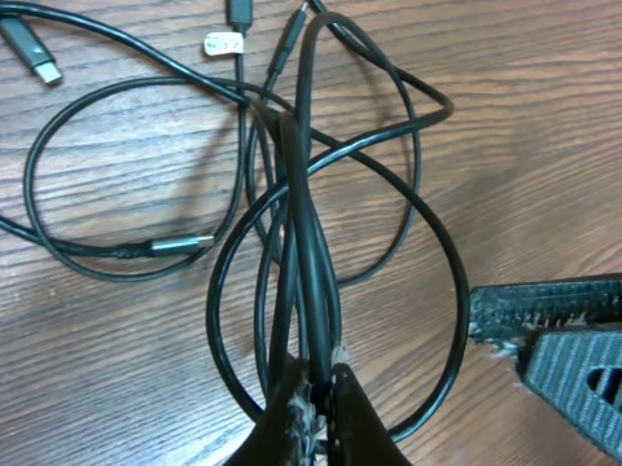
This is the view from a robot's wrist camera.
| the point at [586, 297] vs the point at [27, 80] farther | point at [27, 80] |
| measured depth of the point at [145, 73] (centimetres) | 20.4 |
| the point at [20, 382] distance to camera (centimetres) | 18.7 |
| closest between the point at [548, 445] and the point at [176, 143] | point at [176, 143] |
